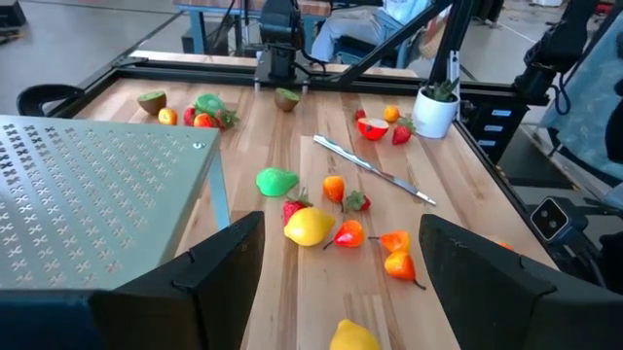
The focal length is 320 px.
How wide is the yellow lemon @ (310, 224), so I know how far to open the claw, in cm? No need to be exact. 4 centimeters
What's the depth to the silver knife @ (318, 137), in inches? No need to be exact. 22 inches
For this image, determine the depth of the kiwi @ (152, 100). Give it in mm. 564 millimeters
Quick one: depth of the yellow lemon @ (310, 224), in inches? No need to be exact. 14 inches
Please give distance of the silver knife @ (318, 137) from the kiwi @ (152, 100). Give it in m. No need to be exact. 0.31 meters
